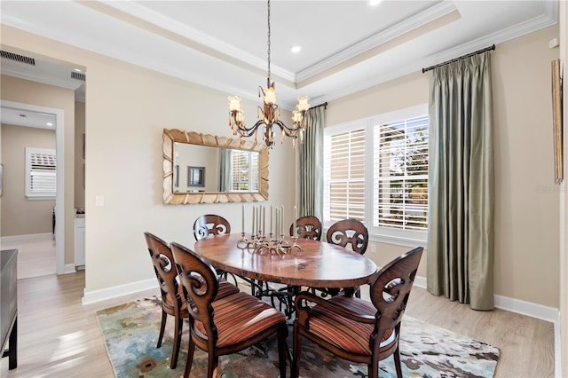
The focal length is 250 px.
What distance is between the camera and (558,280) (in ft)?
8.14

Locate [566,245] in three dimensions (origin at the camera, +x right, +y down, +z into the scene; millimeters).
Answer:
(1284, 256, 1150)

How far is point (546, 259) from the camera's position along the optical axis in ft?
8.38

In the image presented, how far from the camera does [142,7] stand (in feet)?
8.59

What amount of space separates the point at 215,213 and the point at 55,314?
2.10m

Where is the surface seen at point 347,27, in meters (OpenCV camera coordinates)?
(0.74, -1.88, 2.95)

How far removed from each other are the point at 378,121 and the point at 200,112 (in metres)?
2.74

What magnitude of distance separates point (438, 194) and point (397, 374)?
224 centimetres

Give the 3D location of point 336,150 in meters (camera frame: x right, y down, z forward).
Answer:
(0.95, -0.69, 4.55)

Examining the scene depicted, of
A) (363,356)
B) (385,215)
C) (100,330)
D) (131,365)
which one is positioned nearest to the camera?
(363,356)

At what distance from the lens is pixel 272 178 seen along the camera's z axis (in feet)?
15.9

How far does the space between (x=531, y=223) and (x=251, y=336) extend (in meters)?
3.03

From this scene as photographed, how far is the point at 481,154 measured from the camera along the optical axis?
2.85m

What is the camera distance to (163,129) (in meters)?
3.51

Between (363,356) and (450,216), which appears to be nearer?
(363,356)

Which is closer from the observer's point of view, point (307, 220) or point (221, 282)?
point (221, 282)

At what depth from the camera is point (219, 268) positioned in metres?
1.77

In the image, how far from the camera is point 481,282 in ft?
9.10

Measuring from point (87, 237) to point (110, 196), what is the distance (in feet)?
1.72

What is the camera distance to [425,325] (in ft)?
8.15

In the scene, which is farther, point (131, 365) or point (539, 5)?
point (539, 5)

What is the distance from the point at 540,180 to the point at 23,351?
4944mm

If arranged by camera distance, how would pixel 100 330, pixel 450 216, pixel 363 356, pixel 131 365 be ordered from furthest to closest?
pixel 450 216, pixel 100 330, pixel 131 365, pixel 363 356
